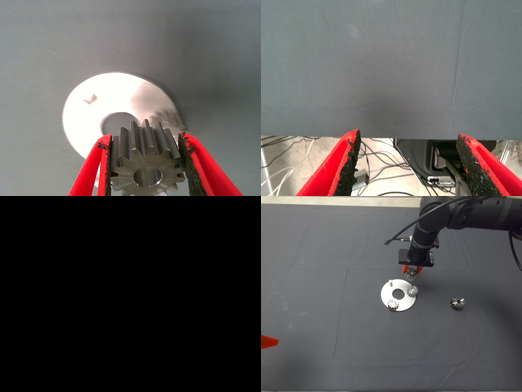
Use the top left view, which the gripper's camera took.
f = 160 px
| distance from camera to the smaller gear at x=147, y=163 | 8.0 centimetres |
| distance camera to the spot at x=40, y=160 | 21.5 centimetres |
| the spot at x=93, y=131–the smaller gear at x=147, y=163 distance | 12.2 centimetres |
